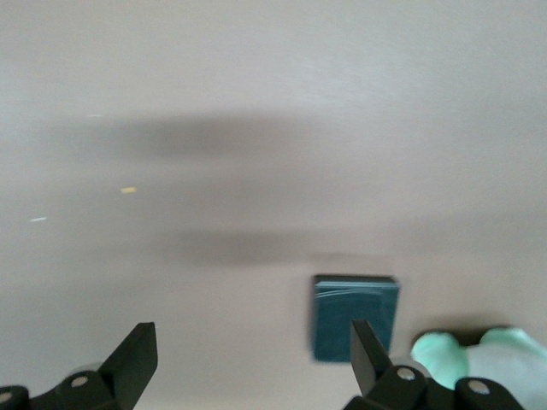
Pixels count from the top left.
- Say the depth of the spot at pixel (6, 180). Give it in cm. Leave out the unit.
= 26.2
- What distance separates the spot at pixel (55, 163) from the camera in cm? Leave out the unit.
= 25.8
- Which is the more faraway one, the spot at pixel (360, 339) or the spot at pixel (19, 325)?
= spot at pixel (19, 325)
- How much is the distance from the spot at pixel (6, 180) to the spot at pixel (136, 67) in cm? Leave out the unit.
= 14.1
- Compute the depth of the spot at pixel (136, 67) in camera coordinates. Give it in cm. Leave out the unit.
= 23.8
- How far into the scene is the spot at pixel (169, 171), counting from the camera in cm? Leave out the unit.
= 26.0
